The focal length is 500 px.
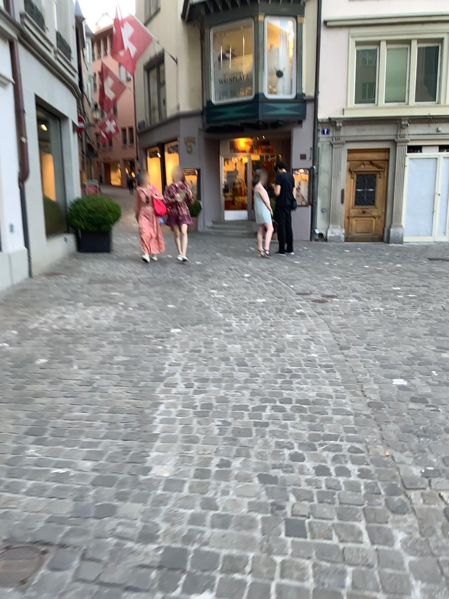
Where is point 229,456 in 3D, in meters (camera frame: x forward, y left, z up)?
(2.41, -0.03, -0.79)

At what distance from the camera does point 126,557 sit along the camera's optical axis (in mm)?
1733

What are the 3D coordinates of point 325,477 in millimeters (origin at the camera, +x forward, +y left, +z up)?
(2227, -456, -828)

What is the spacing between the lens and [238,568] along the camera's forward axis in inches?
66.5

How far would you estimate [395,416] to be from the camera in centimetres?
282

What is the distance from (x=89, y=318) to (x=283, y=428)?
9.42 ft

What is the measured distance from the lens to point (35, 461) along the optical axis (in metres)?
2.34

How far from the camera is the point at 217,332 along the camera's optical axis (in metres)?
4.53

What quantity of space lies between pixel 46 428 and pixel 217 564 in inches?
52.9

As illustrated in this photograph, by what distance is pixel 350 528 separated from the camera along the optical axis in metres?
1.89

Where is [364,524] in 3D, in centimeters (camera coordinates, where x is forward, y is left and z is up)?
(192, -55, -89)

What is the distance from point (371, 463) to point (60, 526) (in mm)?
1397

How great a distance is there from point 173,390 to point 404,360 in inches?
70.2

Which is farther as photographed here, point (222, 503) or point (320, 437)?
point (320, 437)

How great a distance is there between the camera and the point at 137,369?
3566mm

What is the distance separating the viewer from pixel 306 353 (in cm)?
396

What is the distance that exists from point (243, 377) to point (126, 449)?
1.18 meters

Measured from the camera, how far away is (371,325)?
15.6 ft

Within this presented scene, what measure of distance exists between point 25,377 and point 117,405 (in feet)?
2.72
